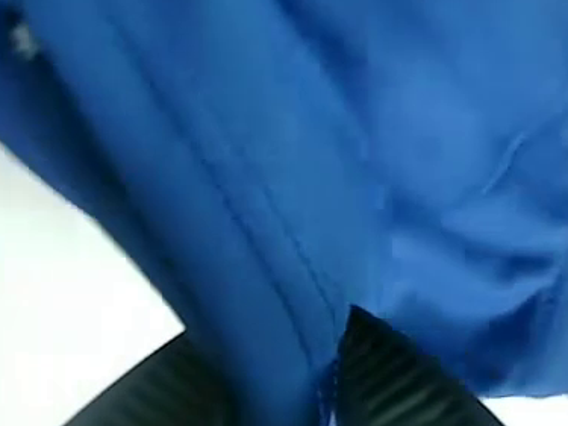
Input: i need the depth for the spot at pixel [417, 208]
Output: 16.3 cm.
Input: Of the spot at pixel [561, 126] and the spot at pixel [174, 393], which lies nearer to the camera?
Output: The spot at pixel [174, 393].
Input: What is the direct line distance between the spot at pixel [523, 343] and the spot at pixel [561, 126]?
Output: 5.5 cm.
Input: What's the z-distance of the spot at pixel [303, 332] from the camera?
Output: 12.6 cm.
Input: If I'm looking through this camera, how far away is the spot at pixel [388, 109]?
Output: 15.6 cm.
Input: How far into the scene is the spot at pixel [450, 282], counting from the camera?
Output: 16.7 cm.
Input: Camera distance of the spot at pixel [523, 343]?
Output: 16.9 cm.
